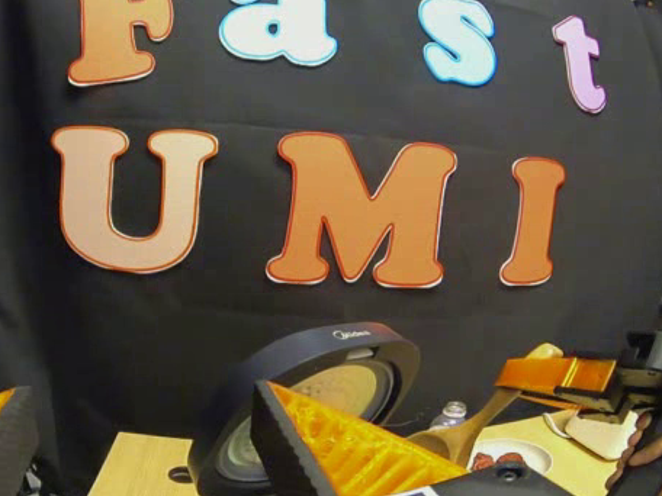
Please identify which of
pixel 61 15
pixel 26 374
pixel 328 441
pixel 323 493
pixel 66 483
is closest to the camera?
pixel 323 493

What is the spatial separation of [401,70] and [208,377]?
809 mm

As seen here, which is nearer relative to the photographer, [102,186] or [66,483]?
[102,186]

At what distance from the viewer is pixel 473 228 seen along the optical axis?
96.4 cm

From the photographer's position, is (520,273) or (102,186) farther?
(520,273)

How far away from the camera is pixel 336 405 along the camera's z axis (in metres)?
0.470

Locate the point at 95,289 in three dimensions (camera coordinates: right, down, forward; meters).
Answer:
(-0.464, 0.104, 0.841)

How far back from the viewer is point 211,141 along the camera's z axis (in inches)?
32.40

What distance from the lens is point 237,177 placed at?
84.2 cm

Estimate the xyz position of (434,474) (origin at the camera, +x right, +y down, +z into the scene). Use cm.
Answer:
(3.3, 6.5, 10.6)

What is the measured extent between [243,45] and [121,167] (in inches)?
14.49

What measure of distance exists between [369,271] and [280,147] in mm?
322

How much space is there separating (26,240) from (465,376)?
1.035m

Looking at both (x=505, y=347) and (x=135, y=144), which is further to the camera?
(x=505, y=347)

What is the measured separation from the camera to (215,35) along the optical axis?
0.806m

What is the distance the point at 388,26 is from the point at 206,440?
90.0 cm

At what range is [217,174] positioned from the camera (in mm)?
834

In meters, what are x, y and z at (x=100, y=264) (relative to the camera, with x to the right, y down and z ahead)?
(-0.444, 0.044, 0.826)

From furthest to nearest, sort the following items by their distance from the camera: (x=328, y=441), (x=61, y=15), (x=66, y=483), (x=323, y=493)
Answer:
(x=66, y=483) > (x=61, y=15) > (x=328, y=441) > (x=323, y=493)

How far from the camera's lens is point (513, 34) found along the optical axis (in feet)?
3.126

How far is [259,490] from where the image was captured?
451 millimetres

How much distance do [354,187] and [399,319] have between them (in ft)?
1.035

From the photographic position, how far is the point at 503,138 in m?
0.961
